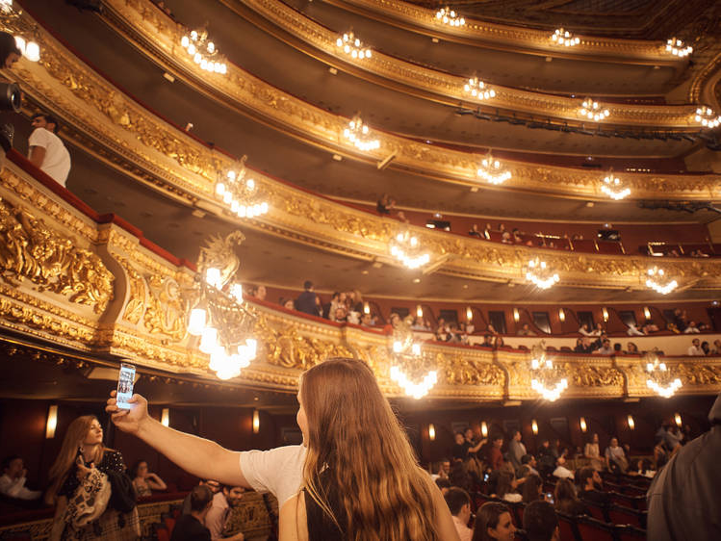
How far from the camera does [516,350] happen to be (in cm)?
1086

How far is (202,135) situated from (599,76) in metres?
18.3

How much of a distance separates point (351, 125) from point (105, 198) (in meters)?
6.42

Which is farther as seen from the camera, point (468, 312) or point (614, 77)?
point (614, 77)

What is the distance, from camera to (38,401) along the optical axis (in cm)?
552

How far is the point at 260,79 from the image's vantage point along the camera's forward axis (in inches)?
414

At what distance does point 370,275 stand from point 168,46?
23.1 feet

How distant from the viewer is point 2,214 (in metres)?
2.99

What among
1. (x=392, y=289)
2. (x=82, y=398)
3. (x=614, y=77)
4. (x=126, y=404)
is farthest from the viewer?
(x=614, y=77)

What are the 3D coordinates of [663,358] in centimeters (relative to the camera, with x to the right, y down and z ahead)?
(865, 251, 1235)

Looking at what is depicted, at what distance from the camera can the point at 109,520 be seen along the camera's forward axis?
2.63m

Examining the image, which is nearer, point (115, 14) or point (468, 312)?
point (115, 14)

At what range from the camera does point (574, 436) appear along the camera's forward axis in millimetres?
12648

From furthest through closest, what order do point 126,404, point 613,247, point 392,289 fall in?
point 613,247 → point 392,289 → point 126,404

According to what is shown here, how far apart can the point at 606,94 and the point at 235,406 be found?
22.0 metres

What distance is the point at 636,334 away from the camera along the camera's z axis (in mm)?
14003

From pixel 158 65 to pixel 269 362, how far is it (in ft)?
22.3

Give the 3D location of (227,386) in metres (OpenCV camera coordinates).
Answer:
(-1.77, 1.55, 5.76)

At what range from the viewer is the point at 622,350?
516 inches

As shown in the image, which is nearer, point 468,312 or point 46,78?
point 46,78

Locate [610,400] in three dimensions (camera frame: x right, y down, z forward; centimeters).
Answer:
(748, 390, 1294)

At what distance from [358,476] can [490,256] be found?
43.4 ft

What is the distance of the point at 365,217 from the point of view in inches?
437
